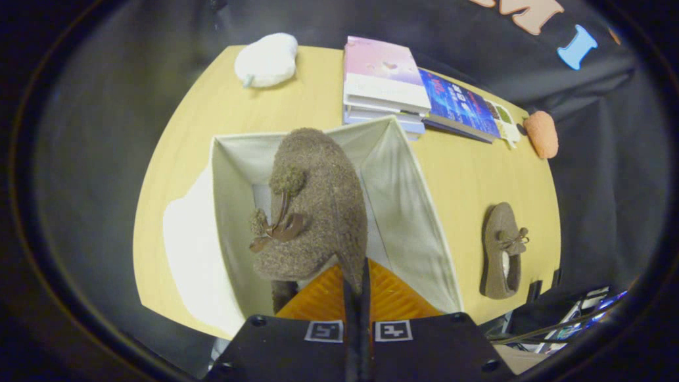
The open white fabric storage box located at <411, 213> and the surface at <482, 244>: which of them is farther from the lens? the surface at <482, 244>
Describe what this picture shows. A gripper holds a fuzzy brown shoe with pom-poms over an open pale box on a light wooden table, with a similar shoe, books and a few other items around it.
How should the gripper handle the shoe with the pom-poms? Grip it gently but firmly, and avoid pulling on the pom-poms.
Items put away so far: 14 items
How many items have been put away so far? 14 items
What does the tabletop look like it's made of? Light-coloured wood
